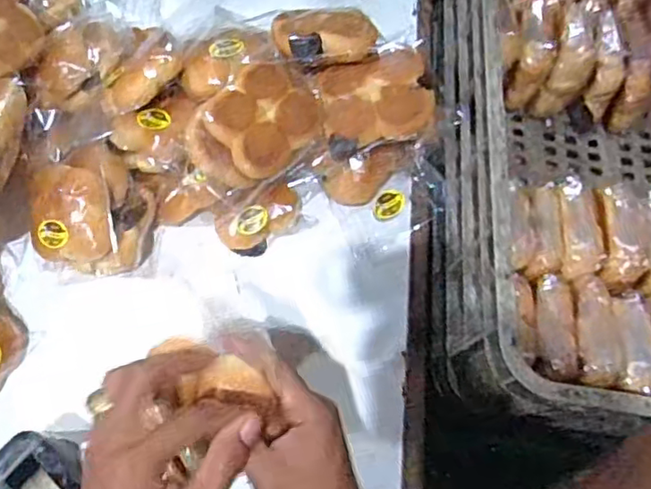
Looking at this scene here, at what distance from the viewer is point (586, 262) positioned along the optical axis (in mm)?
651

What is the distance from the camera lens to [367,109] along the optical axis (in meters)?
0.674

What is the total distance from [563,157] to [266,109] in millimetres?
382

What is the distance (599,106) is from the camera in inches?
31.04

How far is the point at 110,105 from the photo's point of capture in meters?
0.657

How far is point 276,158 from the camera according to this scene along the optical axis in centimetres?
64.9

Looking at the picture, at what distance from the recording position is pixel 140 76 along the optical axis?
649mm

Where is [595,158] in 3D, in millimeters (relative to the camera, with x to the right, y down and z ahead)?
(311, -104, 818)

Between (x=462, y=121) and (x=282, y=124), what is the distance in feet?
0.721

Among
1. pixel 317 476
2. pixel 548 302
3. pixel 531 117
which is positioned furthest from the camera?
pixel 531 117

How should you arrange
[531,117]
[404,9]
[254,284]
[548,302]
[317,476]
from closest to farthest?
[317,476], [548,302], [254,284], [531,117], [404,9]

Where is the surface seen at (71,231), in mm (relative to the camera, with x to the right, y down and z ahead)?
(-273, -14, 614)

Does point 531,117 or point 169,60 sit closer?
point 169,60

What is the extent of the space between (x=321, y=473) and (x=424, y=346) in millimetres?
326

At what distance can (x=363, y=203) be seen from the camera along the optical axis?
2.525 feet

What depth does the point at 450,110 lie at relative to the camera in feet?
2.631

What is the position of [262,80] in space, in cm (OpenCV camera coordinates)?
(-7.1, -17.6, 65.2)

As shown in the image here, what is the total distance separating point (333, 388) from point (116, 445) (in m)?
0.388

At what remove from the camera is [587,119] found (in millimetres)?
809

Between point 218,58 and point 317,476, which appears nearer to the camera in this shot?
point 317,476

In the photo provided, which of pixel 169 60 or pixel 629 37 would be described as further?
pixel 629 37

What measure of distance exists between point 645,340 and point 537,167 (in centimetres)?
26.2
